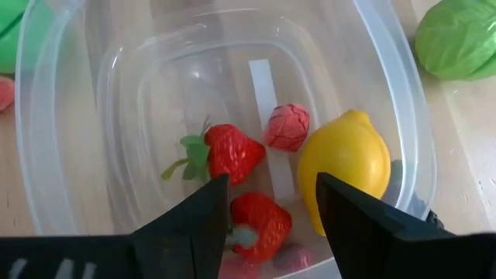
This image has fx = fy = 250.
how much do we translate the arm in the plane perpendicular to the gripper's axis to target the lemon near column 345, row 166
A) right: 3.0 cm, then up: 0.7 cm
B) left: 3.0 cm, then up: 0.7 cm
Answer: A) right: 3.0 cm, then up: 0.7 cm
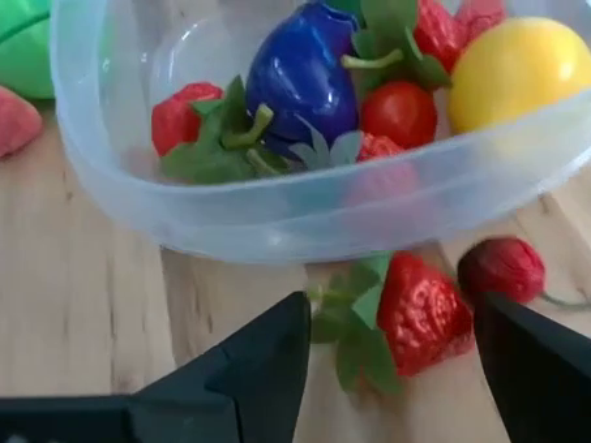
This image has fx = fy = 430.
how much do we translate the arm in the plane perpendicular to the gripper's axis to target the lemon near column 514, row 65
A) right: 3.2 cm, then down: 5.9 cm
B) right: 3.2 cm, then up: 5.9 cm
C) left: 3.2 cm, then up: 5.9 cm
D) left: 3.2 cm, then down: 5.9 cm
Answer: B) right: 3.2 cm, then up: 5.9 cm
